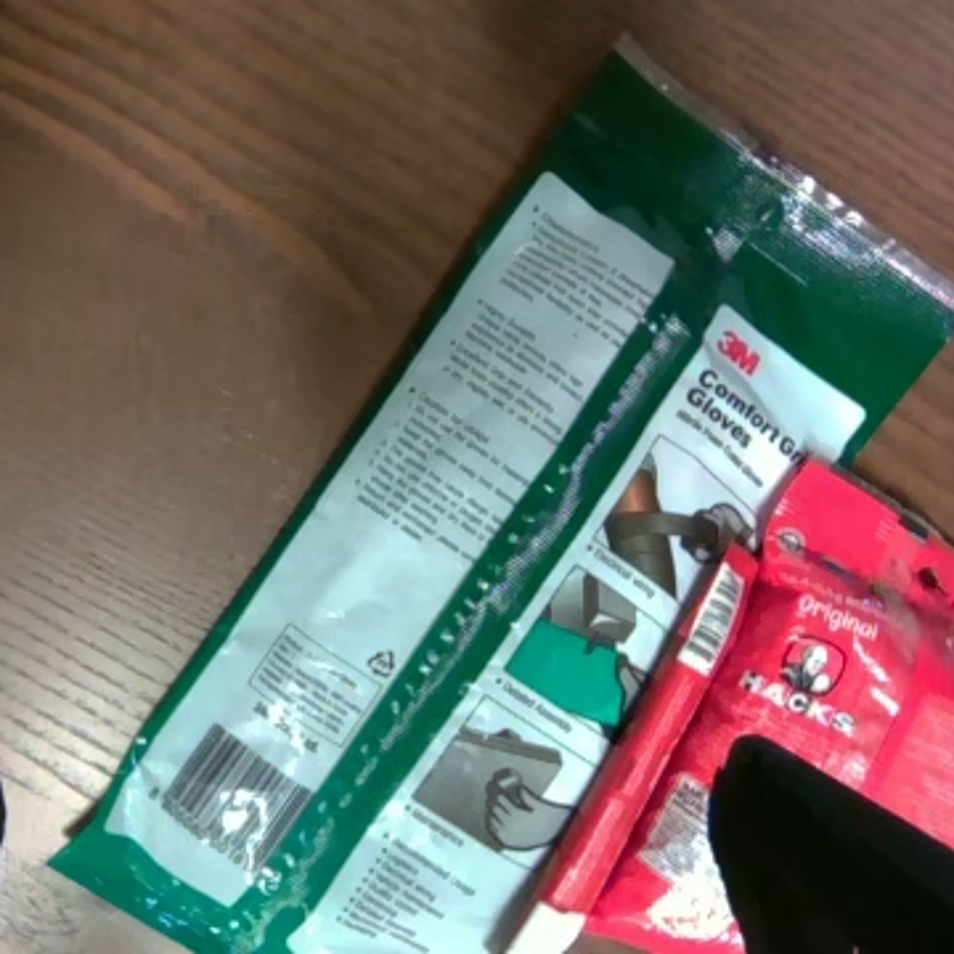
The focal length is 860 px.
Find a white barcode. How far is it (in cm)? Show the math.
Pixel: (234, 798)
Edges: (183, 764), (282, 835)
Size in pixels = sqrt((282 - 183)^2 + (835 - 764)^2) = 122 px
Actual size ≈ 3.7 cm
Distance from the camera = focal length * actual size / size in pixels = 860 * 3.7 / 122 = 26.1 cm
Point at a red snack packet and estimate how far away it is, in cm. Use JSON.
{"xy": [889, 666], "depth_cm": 24.8}
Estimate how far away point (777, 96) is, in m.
0.280
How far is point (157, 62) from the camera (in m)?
0.265
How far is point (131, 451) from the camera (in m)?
0.269
